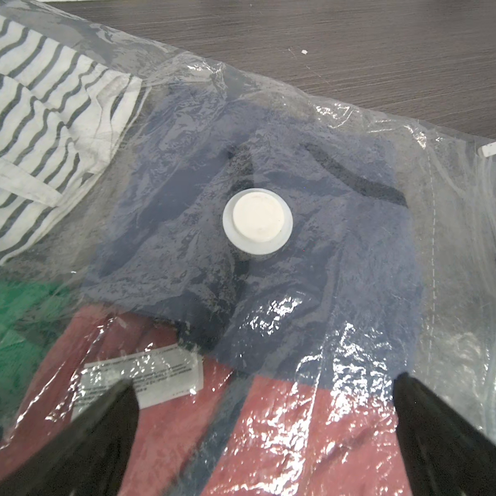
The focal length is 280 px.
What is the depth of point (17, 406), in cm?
17.6
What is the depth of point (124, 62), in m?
0.292
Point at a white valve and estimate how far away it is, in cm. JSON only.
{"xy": [257, 222], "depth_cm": 20.8}
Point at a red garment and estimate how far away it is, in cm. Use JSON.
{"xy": [308, 433], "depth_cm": 18.4}
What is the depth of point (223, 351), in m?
0.197
